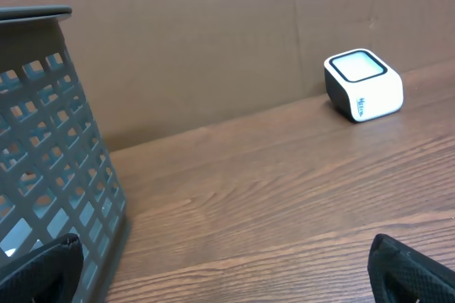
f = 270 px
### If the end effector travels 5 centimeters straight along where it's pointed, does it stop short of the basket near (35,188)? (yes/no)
yes

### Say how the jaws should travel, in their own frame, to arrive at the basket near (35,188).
15 centimeters left, 5 centimeters down, 11 centimeters forward

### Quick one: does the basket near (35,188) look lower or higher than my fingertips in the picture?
higher

